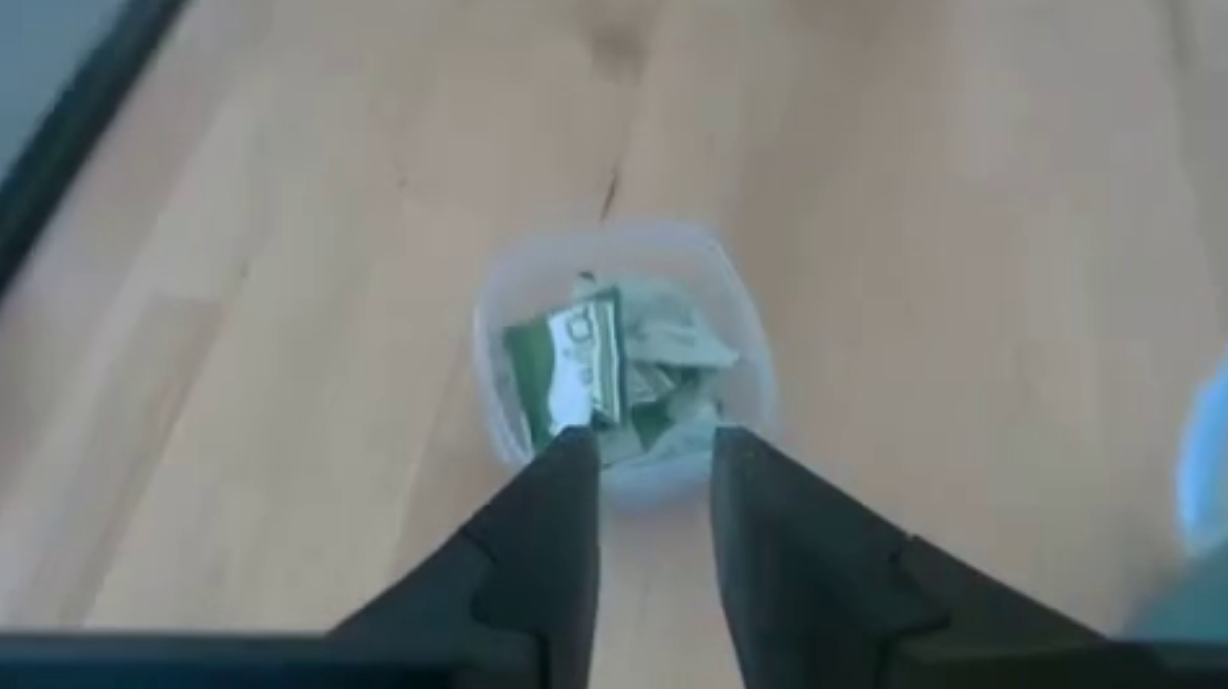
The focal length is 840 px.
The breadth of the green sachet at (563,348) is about 3 cm.
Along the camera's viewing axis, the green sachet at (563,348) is 26 cm out.
